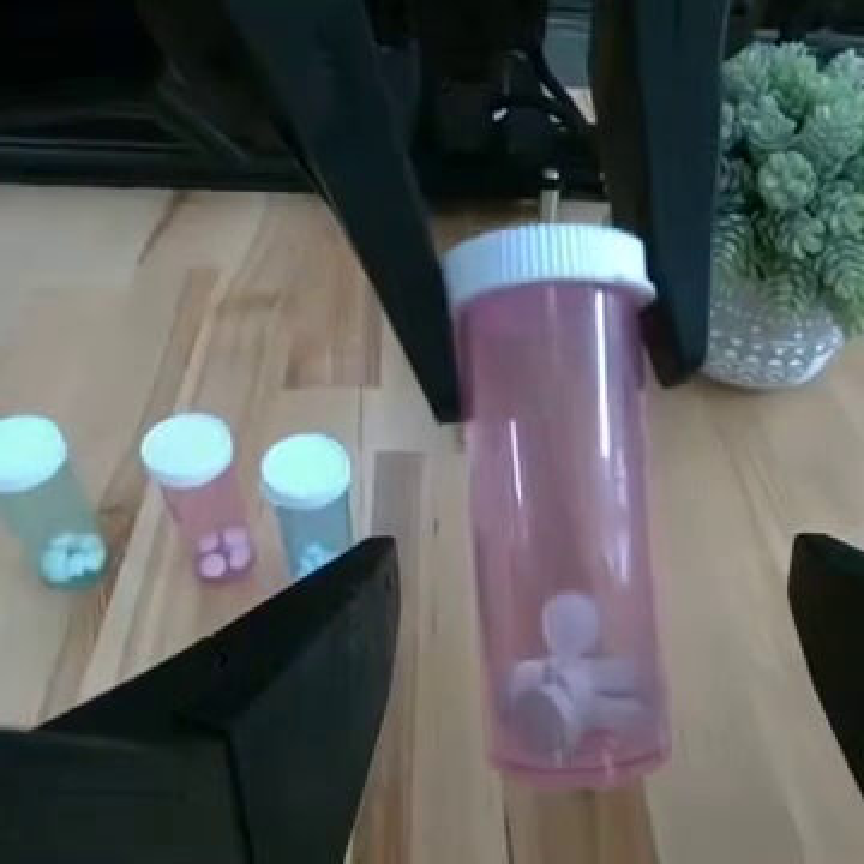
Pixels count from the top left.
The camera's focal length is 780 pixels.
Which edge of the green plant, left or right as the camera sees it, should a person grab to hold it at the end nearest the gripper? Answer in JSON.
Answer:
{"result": "left"}
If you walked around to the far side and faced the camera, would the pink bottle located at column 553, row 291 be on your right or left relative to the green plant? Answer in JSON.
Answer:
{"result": "right"}
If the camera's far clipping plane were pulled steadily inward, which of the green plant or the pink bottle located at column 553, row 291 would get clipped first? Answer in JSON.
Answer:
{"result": "the green plant"}
